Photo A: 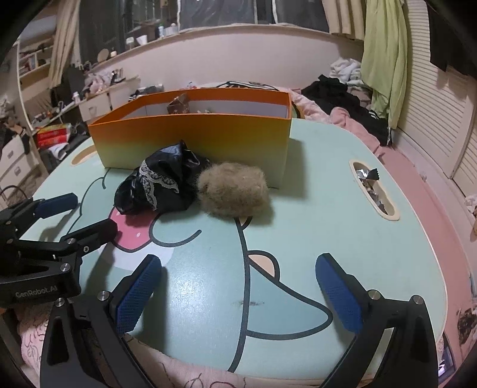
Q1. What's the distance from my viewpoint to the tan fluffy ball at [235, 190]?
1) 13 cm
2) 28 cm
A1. 1

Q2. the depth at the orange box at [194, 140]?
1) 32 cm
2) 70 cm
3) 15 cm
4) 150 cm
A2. 3

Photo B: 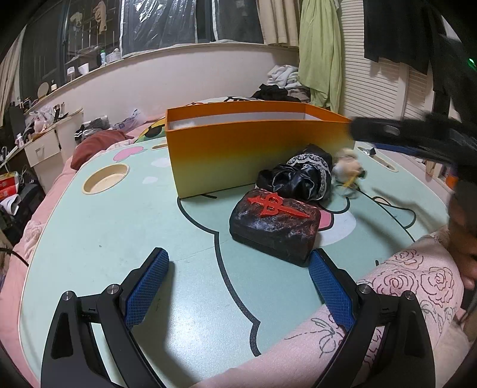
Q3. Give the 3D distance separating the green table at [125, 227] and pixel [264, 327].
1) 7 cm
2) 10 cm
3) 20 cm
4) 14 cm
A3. 4

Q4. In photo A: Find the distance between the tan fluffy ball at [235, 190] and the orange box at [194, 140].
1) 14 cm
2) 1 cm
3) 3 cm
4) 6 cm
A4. 4

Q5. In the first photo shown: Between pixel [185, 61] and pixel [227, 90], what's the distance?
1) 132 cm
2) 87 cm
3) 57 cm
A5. 1

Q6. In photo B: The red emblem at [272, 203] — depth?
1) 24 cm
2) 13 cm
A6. 2

